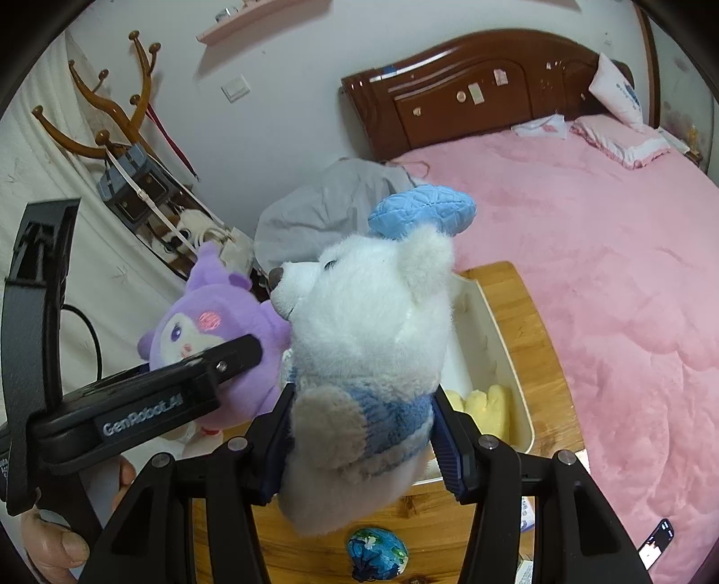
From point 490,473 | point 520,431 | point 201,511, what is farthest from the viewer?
point 201,511

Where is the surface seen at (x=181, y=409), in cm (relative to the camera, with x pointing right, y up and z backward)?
(-6.9, -3.5, -8.5)

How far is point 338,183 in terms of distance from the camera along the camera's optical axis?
0.78 m

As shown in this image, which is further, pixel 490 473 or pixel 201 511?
pixel 201 511

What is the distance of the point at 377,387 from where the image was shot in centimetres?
7.7

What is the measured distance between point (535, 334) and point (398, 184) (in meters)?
0.58

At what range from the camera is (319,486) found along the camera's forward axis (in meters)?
0.07

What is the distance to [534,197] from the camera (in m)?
0.61

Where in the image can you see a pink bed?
[607,270]

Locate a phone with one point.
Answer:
[656,541]

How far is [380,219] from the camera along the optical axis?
92 mm

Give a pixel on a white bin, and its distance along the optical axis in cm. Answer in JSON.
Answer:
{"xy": [503, 360], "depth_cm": 26.4}

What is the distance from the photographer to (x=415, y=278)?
8.1 centimetres

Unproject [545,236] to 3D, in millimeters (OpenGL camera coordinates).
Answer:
(436, 191, -538)

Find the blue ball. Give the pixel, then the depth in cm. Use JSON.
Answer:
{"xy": [376, 554], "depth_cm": 22.7}

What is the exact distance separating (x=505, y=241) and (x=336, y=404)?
636 mm

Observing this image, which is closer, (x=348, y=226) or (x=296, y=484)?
(x=296, y=484)

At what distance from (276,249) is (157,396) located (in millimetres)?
775

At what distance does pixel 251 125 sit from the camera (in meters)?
0.80

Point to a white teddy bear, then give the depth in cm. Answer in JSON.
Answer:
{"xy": [373, 333], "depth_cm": 7.8}

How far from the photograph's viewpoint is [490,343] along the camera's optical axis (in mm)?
299

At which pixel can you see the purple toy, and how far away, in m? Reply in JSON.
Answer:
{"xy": [202, 333], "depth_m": 0.137}

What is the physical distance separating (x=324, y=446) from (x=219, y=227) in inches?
35.69
